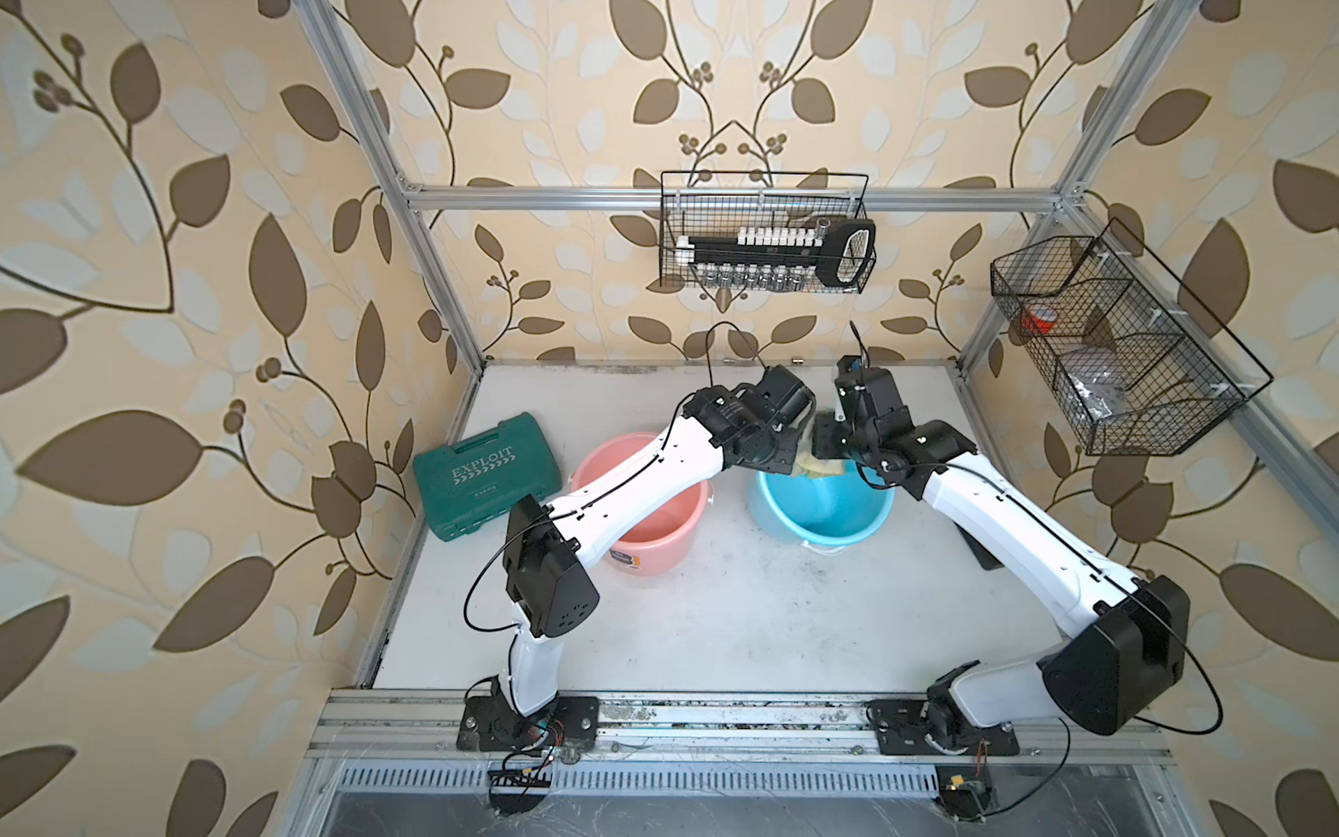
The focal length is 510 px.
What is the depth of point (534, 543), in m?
0.522
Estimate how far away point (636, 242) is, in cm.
101.6
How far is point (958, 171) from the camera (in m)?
0.916
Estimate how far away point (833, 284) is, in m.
0.906
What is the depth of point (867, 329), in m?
1.187
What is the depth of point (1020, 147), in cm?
88.0
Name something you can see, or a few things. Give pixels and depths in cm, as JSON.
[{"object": "green tool case", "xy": [465, 485], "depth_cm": 96.2}, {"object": "black socket holder rail", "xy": [784, 258], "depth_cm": 87.1}, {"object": "clear plastic bag", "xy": [1102, 389], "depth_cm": 73.8}]
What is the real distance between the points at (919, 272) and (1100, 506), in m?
0.542
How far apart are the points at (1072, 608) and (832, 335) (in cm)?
84.7
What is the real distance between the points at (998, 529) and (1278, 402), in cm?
43.6
